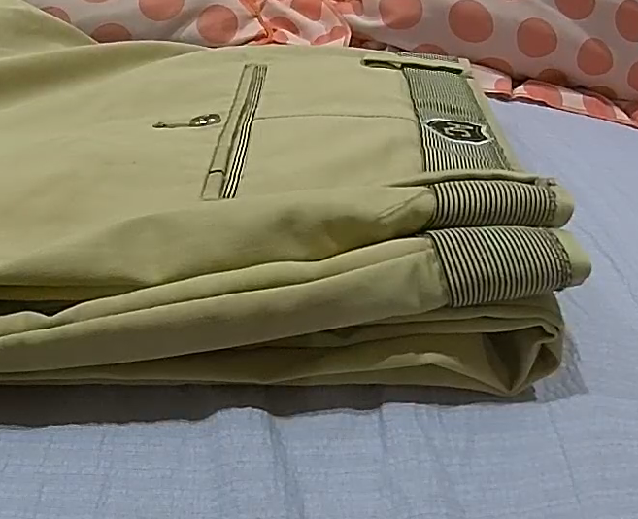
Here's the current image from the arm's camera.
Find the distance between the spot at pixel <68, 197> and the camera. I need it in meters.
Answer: That's 0.162 meters.
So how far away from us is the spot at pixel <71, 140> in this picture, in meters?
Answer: About 0.198 meters from the camera.
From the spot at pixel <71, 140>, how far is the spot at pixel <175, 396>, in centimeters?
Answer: Straight line: 11.0 centimeters.
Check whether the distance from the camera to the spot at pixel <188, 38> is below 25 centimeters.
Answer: no
